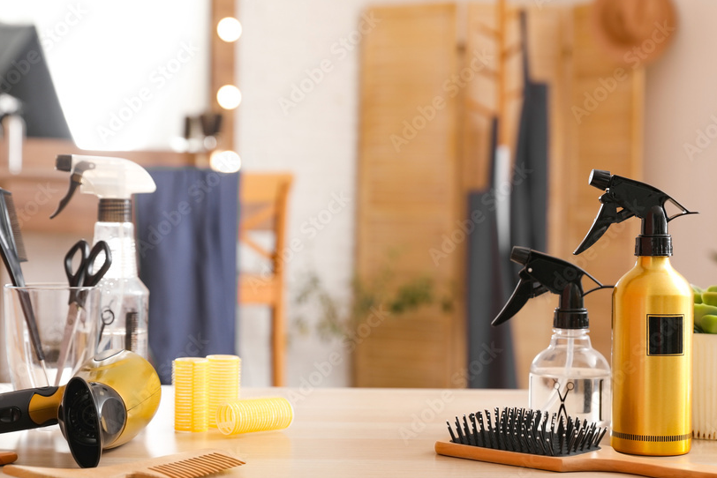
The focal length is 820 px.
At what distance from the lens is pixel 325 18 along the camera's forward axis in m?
3.21

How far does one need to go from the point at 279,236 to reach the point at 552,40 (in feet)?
4.43

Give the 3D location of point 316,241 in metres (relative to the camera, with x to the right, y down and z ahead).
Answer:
(-0.16, 0.01, 3.22)

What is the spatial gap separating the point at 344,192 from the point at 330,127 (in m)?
0.26

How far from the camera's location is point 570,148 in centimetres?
304

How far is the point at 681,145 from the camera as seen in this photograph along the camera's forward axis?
9.67ft

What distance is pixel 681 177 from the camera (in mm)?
2942

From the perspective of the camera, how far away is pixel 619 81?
297cm

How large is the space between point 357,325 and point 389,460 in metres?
2.53

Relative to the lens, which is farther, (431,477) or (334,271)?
(334,271)

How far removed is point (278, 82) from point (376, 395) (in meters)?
2.37

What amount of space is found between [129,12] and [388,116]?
101 cm

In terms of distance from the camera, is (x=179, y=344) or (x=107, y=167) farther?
(x=179, y=344)

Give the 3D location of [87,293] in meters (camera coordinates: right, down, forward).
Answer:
(-0.25, 0.05, 0.75)

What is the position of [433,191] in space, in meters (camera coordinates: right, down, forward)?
(0.28, -0.18, 3.07)

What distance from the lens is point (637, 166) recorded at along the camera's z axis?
9.57 feet

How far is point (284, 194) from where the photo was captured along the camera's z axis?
2.38 meters

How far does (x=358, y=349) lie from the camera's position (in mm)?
3217

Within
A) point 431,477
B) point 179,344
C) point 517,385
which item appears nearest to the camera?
point 431,477

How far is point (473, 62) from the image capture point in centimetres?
302

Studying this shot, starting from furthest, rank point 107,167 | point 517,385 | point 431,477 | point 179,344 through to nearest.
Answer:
point 517,385, point 179,344, point 107,167, point 431,477

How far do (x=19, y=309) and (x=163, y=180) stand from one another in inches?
46.9
